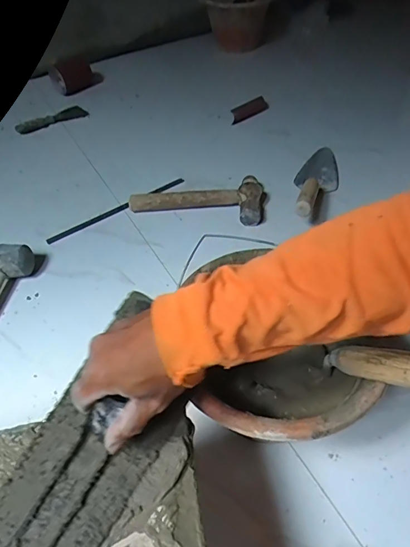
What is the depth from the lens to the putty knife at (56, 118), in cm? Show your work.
Opposite edges: (15, 130), (85, 110)
Actual span across the line of sight ≈ 20.8 cm
Apparent span = √((85 − 15)² + (130 − 110)²) = 73 px
Focal length ≈ 420 px
Distance = focal length × actual span / apparent span = 420 × 20.8 / 73 = 119.7 cm
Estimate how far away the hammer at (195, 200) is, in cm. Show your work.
Opposite edges: (129, 201), (263, 201)
Actual span across the line of sight ≈ 28.9 cm
Apparent span = 263 − 129 = 134 px
Distance = focal length × actual span / apparent span = 420 × 28.9 / 134 = 90.6 cm
